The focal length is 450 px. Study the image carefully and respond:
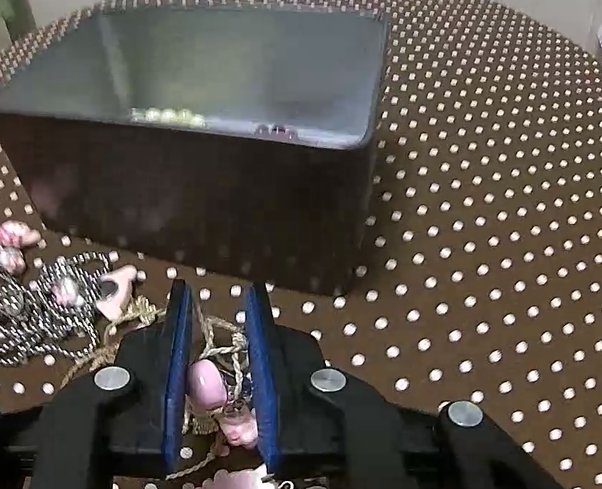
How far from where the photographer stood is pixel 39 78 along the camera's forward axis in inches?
5.54

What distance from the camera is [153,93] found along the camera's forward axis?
12.8cm

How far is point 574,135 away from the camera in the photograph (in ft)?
0.726

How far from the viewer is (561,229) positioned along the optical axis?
179mm

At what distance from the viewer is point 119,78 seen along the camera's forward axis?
0.135m

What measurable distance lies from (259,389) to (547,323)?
0.402 feet

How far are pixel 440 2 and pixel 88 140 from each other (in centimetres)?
34.1

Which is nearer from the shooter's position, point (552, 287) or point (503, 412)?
point (503, 412)

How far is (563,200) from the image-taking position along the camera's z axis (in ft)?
0.622

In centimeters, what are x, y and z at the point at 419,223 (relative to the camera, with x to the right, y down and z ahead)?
(4.9, -0.8, 18.3)

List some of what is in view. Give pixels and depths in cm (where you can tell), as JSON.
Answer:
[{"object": "beige cord necklace", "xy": [218, 350]}, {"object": "brown polka-dot cloth", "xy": [508, 219], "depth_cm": 18.3}, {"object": "dark grey box", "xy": [211, 140], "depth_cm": 11.6}, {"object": "grey braided chain", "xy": [44, 321]}]

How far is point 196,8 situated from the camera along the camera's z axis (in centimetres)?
17.7

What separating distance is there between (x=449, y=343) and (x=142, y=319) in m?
0.108

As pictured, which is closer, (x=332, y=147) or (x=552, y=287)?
(x=332, y=147)

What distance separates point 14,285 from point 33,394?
0.047m

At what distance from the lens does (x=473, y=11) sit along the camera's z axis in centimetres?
33.1

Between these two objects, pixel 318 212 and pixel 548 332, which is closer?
pixel 318 212

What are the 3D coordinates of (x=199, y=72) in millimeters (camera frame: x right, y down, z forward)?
(-32, -56, 136)
